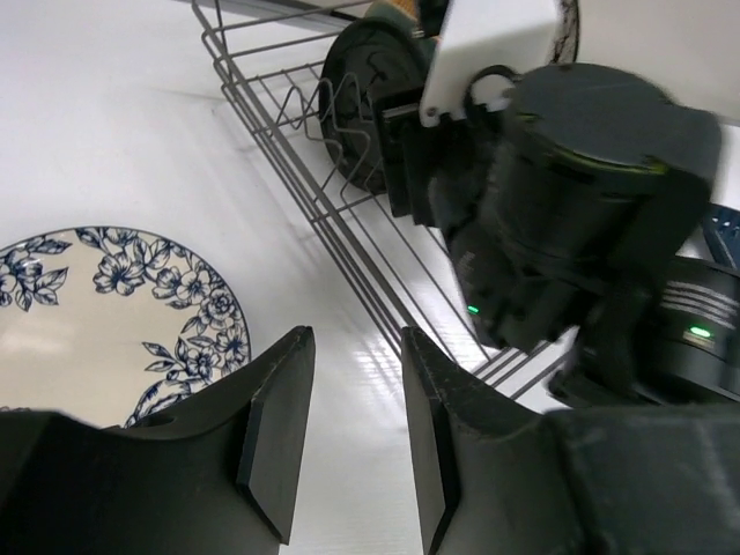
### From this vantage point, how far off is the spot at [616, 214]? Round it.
6 inches

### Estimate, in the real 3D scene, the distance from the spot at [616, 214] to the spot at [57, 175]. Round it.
17 inches

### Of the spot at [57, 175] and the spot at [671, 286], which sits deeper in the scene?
the spot at [57, 175]

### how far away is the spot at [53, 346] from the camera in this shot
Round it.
13 inches

